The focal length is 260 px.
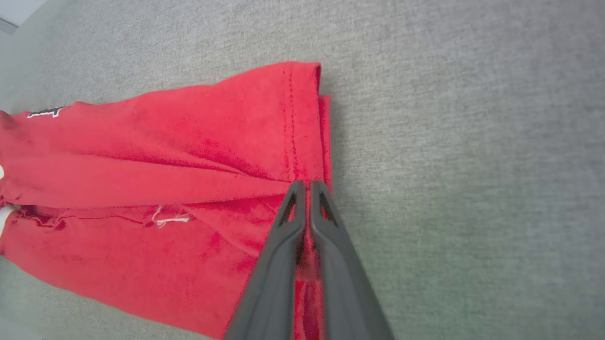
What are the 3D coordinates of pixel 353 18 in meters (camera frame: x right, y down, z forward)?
(0.027, -0.081, 0.136)

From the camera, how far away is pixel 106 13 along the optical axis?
0.827 feet

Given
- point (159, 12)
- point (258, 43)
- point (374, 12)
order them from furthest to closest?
point (159, 12) > point (258, 43) > point (374, 12)

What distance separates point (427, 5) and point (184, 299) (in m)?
0.21

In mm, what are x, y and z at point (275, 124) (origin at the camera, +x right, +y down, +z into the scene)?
(-13, -23, 126)

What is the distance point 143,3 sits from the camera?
0.22 metres

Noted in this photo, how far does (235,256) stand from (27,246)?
0.23 metres

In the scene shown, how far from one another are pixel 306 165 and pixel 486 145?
0.08m

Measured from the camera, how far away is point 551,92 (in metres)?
0.10

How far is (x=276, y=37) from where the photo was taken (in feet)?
0.50

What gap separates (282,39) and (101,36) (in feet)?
0.70

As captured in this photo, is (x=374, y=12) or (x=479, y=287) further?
(x=374, y=12)

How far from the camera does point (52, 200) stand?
197 mm

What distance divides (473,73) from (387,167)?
0.06 metres

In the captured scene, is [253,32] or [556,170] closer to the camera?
[556,170]

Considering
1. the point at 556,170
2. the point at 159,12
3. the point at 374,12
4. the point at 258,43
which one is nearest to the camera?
the point at 556,170

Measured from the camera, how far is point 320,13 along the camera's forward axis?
0.475ft

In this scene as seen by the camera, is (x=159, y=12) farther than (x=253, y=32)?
Yes

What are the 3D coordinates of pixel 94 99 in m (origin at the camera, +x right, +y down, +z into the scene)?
(-0.183, -0.063, 0.220)

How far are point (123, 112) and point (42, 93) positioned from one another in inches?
7.46

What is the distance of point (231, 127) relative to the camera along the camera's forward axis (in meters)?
0.14

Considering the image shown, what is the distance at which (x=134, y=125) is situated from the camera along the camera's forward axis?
0.566ft

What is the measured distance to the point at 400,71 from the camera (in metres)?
0.12
